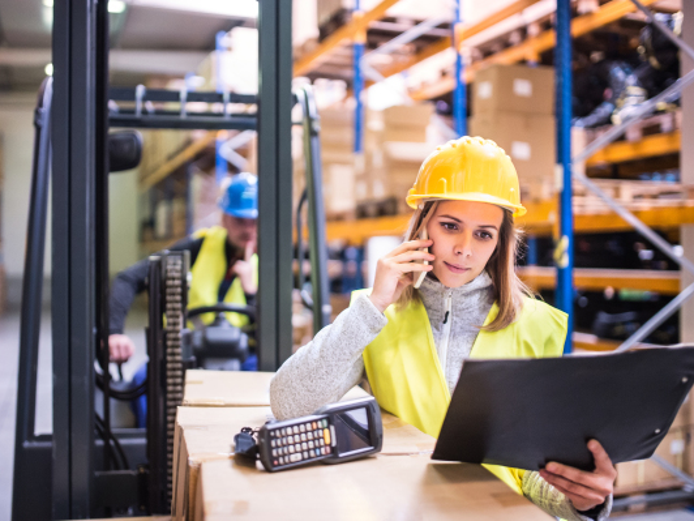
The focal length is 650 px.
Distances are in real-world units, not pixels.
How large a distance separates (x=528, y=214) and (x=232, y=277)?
2.11 metres

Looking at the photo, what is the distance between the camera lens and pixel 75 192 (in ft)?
5.91

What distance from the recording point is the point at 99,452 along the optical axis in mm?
2495

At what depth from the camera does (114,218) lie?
1767 cm

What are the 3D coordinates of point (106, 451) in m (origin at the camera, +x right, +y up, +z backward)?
(-0.88, -0.70, -2.35)

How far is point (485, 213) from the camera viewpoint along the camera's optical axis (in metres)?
1.71

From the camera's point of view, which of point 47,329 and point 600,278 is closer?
point 600,278

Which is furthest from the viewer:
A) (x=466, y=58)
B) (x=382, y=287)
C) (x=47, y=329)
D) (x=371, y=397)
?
(x=47, y=329)

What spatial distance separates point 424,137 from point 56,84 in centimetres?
423

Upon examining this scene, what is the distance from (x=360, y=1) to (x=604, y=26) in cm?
217

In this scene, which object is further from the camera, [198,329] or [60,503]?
[198,329]

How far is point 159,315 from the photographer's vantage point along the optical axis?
2.11 m

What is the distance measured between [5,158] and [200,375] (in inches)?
647

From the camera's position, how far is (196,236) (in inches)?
146

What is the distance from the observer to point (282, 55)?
7.00ft

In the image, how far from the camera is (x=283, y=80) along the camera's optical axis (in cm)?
214

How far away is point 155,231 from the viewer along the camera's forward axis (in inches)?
623

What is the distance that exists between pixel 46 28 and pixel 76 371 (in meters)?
12.3

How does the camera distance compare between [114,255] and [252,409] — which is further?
[114,255]

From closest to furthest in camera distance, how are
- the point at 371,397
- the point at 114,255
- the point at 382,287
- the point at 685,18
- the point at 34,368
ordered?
the point at 371,397
the point at 382,287
the point at 34,368
the point at 685,18
the point at 114,255

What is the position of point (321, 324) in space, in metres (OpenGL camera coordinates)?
(-0.11, -0.26, -2.67)

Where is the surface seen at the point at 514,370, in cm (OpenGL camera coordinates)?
(28, -18, -108)

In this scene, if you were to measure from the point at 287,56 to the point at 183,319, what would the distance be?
0.94 meters
